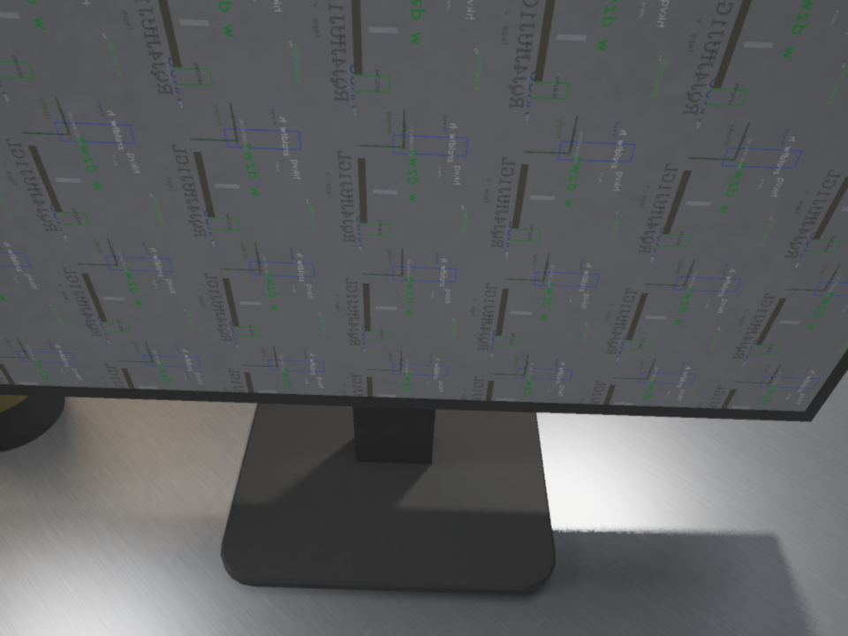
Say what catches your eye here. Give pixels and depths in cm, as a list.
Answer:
- monitor (422,246): 33.2 cm

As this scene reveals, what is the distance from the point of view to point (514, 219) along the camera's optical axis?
1.049 feet

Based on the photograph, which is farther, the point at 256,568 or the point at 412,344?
the point at 256,568

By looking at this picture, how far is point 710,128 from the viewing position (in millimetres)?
286

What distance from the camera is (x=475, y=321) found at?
0.367 metres

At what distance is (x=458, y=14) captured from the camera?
25.5 cm

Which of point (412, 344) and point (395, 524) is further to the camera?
point (395, 524)

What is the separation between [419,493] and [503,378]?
0.389 ft

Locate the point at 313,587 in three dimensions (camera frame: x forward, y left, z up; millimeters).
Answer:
(418, 70, -171)

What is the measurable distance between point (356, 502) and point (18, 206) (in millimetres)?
272

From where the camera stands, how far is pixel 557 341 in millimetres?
377

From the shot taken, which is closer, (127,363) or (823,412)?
(127,363)

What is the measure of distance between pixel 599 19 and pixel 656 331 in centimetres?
18.0

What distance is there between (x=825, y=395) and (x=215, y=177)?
14.79 inches

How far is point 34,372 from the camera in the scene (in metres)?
0.403

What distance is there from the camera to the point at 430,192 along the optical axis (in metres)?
0.310

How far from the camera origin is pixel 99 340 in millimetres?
382

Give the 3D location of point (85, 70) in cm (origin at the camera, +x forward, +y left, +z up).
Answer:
(27.2, 14.0, 10.2)
